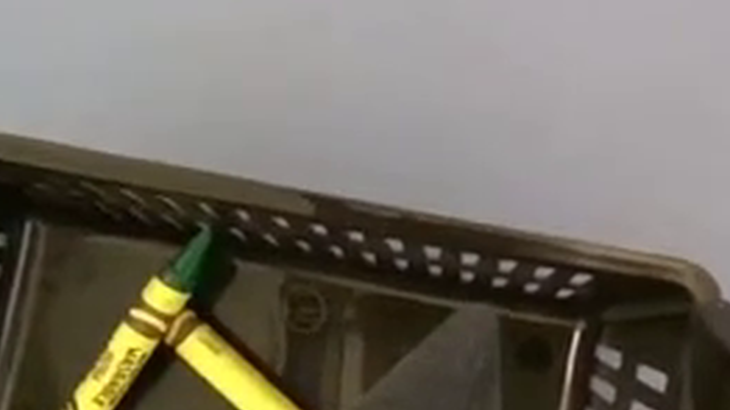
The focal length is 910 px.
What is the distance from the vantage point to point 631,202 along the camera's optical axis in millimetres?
201

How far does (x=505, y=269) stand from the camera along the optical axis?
171mm

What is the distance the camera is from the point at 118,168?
0.16 meters

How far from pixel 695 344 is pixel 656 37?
11.8 cm

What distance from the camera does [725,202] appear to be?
0.20m

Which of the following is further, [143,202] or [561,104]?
[561,104]

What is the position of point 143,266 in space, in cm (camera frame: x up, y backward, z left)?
(-1.4, -21.2, 4.8)

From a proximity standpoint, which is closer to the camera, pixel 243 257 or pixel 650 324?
pixel 650 324

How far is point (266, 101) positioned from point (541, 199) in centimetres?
6.6

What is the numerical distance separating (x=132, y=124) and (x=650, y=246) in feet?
0.40

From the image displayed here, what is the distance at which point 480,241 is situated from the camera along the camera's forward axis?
0.505ft

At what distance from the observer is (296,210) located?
0.512 ft

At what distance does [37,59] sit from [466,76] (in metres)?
0.10

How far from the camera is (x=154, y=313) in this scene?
0.648 ft

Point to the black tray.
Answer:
(176, 165)

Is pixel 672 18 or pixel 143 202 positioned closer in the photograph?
pixel 143 202

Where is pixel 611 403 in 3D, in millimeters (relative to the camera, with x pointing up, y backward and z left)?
(-40, -179, -50)

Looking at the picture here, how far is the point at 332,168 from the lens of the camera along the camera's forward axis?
0.21m
